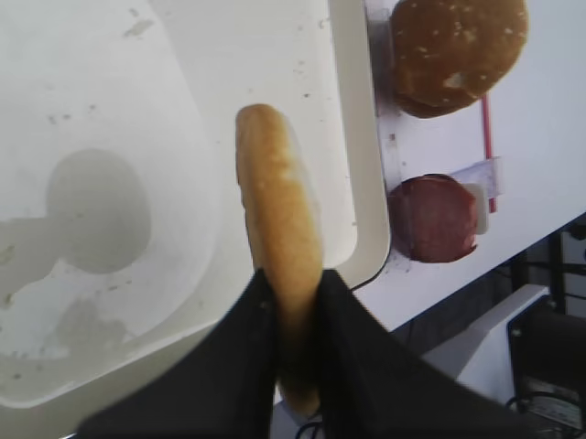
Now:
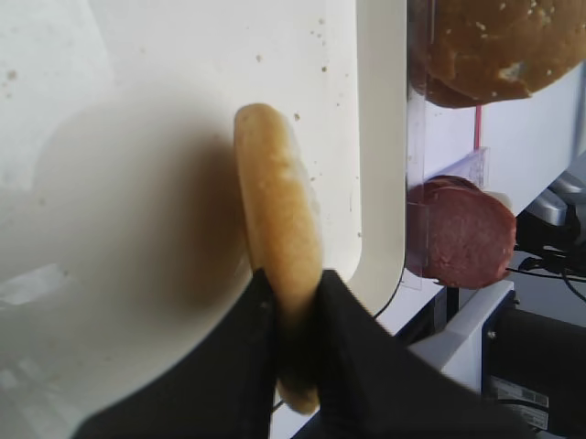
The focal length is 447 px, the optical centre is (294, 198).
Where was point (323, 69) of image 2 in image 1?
[307, 95]
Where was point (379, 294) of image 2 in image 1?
[368, 268]
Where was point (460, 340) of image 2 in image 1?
[481, 337]
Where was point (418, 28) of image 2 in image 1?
[381, 57]
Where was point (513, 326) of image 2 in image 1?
[541, 326]
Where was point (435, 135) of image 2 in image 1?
[431, 145]
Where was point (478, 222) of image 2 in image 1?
[445, 205]
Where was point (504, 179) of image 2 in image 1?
[531, 189]
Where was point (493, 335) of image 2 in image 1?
[519, 333]
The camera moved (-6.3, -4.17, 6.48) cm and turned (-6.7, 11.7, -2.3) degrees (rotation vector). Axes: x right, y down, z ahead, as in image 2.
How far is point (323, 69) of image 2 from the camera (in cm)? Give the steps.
Same point in image 1: (307, 95)
Lens distortion: small
Corrected for the turn = (307, 95) rotated by (6.7, -11.7, 2.3) degrees = (219, 35)
Disparity in x = 219 − 323 = -104 px
Pixels from centre = 219 − 294 = -75 px
Depth = (focal length × move right − pixels from centre × move ahead) / disparity = (447 × (-6.3) − (-75) × 6.48) / (-104) = (-2816.1 − (-486)) / (-104) = -2330.1 / (-104) = 22.4 cm
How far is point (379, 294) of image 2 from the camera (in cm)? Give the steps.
Same point in image 1: (368, 268)
Lens distortion: small
Corrected for the turn = (368, 268) rotated by (6.7, -11.7, 2.3) degrees = (274, 216)
Disparity in x = 274 − 379 = -105 px
Pixels from centre = 274 − 294 = -20 px
Depth = (focal length × move right − pixels from centre × move ahead) / disparity = (447 × (-6.3) − (-20) × 6.48) / (-105) = (-2816.1 − (-129.6)) / (-105) = -2686.5 / (-105) = 25.6 cm
